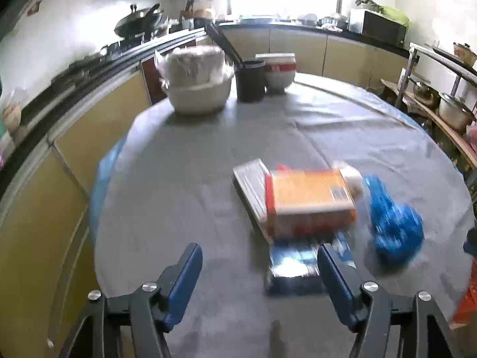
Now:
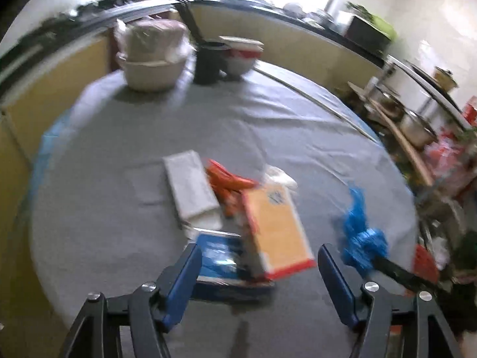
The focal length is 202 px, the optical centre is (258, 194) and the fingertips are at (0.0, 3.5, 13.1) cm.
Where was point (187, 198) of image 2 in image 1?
[263, 203]
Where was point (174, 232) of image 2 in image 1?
[253, 236]
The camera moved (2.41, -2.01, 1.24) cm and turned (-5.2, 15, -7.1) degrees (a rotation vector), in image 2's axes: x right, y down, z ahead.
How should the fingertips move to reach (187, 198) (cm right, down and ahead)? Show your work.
Same point in image 1: (263, 203)
Lens distortion: too large to triangulate
Estimated depth: about 23.1 cm
Right of the camera: about -8.5 cm
Down from the camera: about 0.5 cm
From the fingertips = (right, down, depth) - fingertips = (-8.5, 0.5, 23.1) - (0.0, 3.5, 13.1) = (-8.5, -3.0, 10.0) cm
Between the fingers? no
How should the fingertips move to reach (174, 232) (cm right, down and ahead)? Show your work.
Same point in image 1: (253, 236)
Lens distortion: too large to triangulate
Estimated depth: about 22.4 cm
Right of the camera: about -10.0 cm
Down from the camera: about 4.6 cm
From the fingertips = (right, down, depth) - fingertips = (-10.0, 4.6, 22.4) - (0.0, 3.5, 13.1) = (-10.0, 1.1, 9.3) cm
Between the fingers? no
